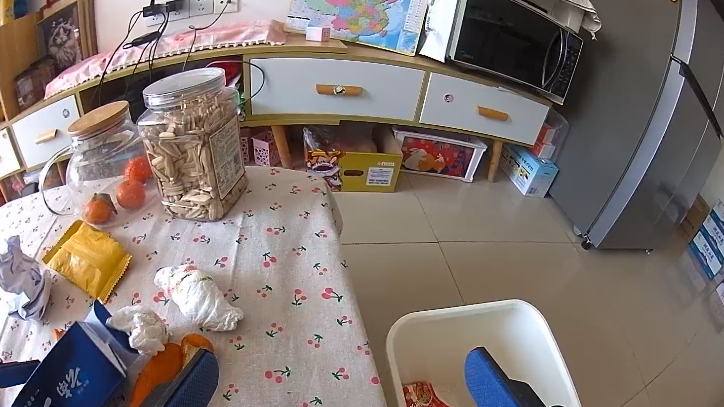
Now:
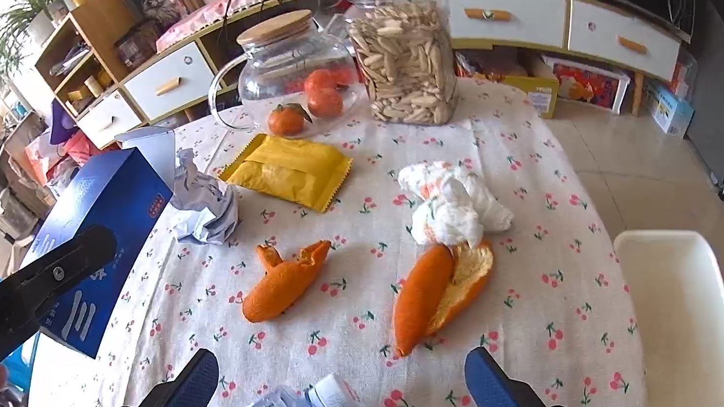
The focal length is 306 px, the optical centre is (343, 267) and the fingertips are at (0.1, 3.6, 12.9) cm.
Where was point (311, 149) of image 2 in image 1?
[104, 244]
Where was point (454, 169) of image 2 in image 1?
[192, 273]
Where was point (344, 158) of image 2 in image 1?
[126, 254]
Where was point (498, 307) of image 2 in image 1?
[217, 399]
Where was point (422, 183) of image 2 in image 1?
[167, 285]
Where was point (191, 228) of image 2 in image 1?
[17, 306]
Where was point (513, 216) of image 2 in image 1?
[241, 317]
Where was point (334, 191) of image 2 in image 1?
[113, 286]
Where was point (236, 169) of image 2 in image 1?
[54, 254]
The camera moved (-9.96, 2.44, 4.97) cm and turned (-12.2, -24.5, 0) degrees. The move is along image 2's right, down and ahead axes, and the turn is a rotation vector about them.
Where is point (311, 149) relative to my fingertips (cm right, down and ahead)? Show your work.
Match in image 1: (104, 244)
Lens distortion: too large to triangulate
Depth by eye ~ 26.9 cm
Right of the camera ~ -3.0 cm
Down from the camera ~ -11.1 cm
Offset = (right, down, depth) - fingertips = (-3.0, -11.1, 26.9) - (0.1, 3.6, 12.9) = (-3.1, -14.7, 14.0) cm
Is that point where the fingertips would close? no
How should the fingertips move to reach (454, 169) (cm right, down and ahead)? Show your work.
Match in image 1: (192, 273)
Lens distortion: too large to triangulate
Depth by eye ~ 20.3 cm
Right of the camera ~ 8.0 cm
Down from the camera ~ -7.1 cm
Offset = (right, down, depth) - fingertips = (8.0, -7.1, 20.3) - (0.1, 3.6, 12.9) = (7.9, -10.7, 7.4) cm
Is that point where the fingertips would close? no
